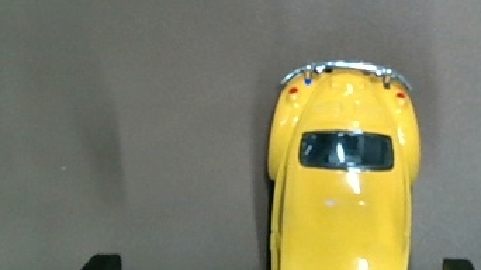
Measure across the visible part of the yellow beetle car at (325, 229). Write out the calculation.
Actual size ≈ 4.0 cm
Edge pixels: (270, 226), (409, 235)
Size in the image = √((409 − 270)² + (235 − 226)²) = 139 px
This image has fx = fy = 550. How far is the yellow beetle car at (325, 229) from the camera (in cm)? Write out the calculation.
Distance from the camera = focal length × actual size ÷ size in the image = 550 × 4.0 ÷ 139 = 15.8 cm
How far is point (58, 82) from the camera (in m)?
0.177
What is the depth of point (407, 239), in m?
0.155
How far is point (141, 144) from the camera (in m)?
0.179
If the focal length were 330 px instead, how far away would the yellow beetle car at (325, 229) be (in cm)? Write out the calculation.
Distance from the camera = focal length × actual size ÷ size in the image = 330 × 4.0 ÷ 139 = 9.5 cm
